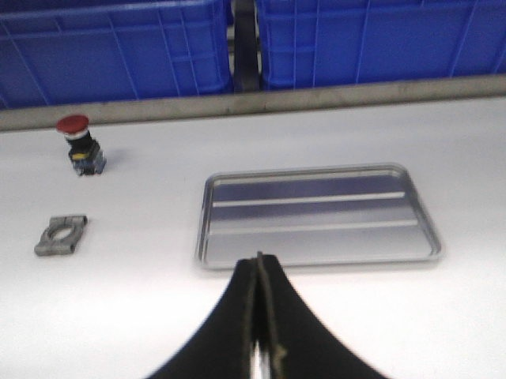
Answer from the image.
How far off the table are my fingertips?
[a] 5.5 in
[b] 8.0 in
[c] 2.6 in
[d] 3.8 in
b
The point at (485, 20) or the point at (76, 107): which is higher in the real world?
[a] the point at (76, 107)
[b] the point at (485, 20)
b
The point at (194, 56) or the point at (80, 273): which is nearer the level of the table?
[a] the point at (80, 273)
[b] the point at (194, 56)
a
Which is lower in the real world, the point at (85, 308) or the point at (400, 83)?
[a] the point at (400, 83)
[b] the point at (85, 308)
b
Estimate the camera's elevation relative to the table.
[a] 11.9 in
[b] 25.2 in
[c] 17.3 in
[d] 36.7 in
a
